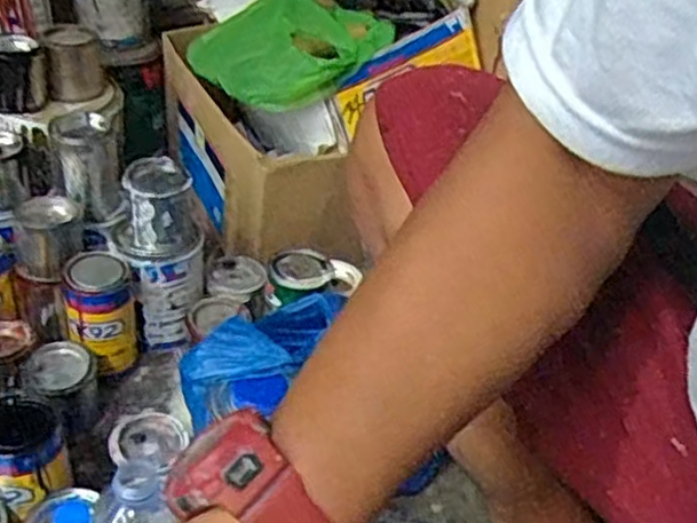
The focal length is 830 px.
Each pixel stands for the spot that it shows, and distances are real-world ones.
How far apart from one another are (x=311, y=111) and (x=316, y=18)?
0.153 metres

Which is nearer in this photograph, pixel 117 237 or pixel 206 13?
pixel 117 237

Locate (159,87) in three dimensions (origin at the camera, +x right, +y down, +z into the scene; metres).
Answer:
(-0.260, -0.240, 1.131)

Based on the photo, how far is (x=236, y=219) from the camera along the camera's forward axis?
103.9 centimetres

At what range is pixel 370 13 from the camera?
40.72 inches

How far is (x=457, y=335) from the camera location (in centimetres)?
34.8

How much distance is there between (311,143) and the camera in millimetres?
1000

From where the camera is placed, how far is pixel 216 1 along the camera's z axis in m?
1.216

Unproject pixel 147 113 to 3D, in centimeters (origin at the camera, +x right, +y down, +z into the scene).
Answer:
(-28.1, -20.6, 114.5)

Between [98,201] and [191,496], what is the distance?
67.0cm

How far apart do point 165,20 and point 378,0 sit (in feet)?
1.287

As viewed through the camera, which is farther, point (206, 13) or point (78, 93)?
point (206, 13)

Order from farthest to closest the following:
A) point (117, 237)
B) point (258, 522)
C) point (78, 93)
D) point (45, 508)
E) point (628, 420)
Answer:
point (78, 93), point (117, 237), point (45, 508), point (628, 420), point (258, 522)

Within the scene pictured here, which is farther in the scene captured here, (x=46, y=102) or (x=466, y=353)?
(x=46, y=102)

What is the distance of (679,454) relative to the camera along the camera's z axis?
1.389 feet

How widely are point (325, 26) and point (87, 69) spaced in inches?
11.77

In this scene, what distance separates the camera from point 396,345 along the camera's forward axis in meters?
0.349

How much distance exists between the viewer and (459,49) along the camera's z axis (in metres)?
1.035

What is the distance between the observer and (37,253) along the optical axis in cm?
88.2

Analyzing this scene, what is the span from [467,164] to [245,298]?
63.3cm

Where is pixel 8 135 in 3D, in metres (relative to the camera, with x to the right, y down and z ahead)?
(-0.390, -0.144, 0.938)

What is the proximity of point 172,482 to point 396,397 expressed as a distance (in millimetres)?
97

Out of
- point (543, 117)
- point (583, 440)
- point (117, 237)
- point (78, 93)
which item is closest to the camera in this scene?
point (543, 117)
